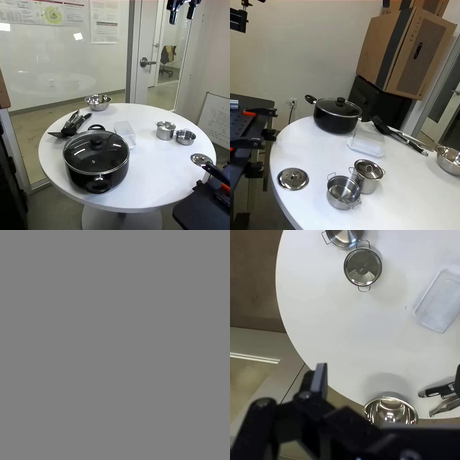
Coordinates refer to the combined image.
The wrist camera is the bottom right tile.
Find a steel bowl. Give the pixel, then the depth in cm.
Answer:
(389,410), 86.7 cm

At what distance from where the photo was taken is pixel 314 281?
726mm

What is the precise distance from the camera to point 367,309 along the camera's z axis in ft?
2.393

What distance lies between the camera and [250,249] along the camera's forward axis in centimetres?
154.2

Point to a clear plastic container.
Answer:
(443, 302)

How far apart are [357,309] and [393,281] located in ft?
0.465

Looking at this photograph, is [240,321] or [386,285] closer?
[386,285]

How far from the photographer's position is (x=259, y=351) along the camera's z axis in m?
1.599

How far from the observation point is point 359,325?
0.764 m

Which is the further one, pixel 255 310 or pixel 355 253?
pixel 255 310

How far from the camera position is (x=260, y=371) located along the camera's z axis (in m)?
1.500

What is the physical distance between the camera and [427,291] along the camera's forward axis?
64.4 centimetres

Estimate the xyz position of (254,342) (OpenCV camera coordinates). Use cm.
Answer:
(-65.8, -2.0, 170.5)

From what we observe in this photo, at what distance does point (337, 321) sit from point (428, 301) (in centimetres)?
29.0

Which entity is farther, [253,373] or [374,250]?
[253,373]

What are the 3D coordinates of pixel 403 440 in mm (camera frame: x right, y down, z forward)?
(20, 32, 79)

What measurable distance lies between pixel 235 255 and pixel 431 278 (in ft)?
4.688

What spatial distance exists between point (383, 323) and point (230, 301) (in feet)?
4.873

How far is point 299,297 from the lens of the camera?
0.768 meters
